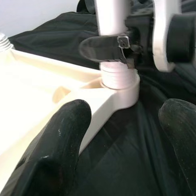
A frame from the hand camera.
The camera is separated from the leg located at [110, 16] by 17.5 centimeters.
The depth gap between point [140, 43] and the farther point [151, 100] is 8.3 centimeters.
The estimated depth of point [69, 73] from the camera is 28.9 centimeters.
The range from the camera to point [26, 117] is 25.3 centimeters.
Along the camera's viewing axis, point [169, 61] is 15.3 centimeters out.
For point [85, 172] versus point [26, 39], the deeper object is point [26, 39].
